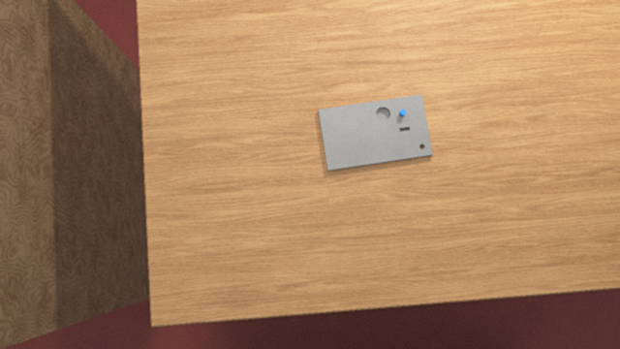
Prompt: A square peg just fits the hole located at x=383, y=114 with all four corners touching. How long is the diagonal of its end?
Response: Around 20 mm

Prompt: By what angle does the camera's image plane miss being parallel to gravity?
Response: Around 83 degrees

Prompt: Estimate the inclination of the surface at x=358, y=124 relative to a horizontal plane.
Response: Around 0 degrees

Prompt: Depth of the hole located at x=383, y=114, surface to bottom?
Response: Around 8 mm

